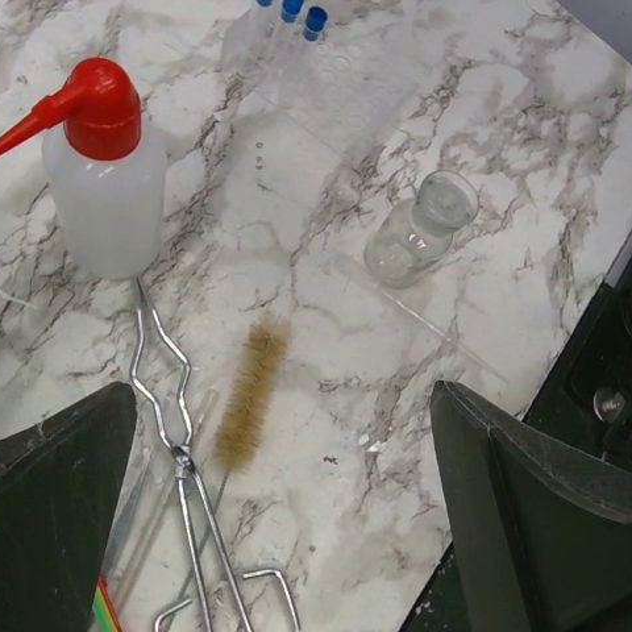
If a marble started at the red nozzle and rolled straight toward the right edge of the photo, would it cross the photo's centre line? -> yes
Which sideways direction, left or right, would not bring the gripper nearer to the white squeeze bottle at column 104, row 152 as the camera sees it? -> right
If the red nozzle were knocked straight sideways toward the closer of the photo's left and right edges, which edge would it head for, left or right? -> left
